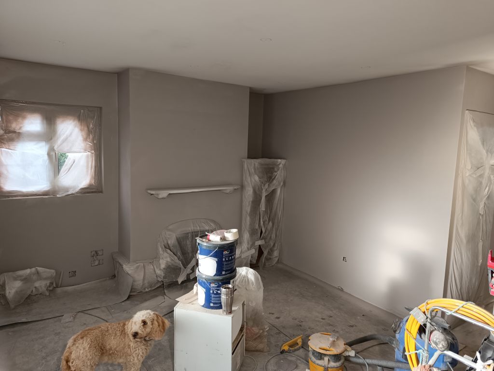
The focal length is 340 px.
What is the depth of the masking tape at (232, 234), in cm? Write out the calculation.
Opposite edges: (224, 234), (238, 234)
Real size ≈ 10.7 cm
Size in the image = 238 − 224 = 14 px
Depth = focal length × real size / size in the image = 340 × 10.7 / 14 = 259.9 cm
